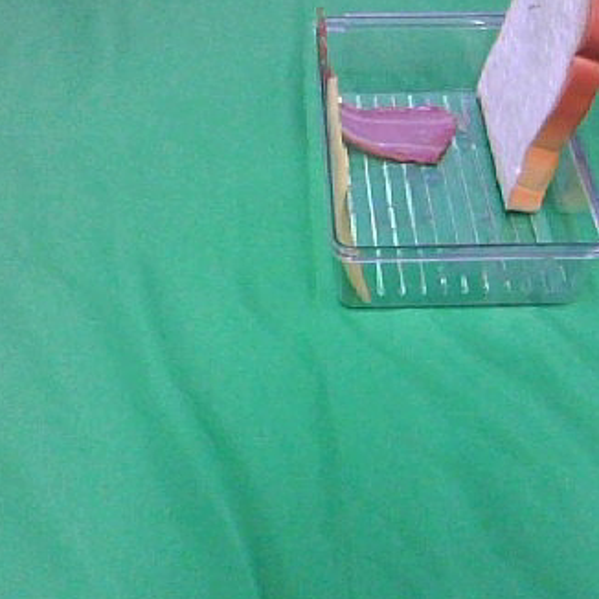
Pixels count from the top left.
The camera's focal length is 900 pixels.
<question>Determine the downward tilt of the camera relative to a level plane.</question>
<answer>About 50°.</answer>
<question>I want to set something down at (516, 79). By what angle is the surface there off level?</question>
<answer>About 82°.</answer>
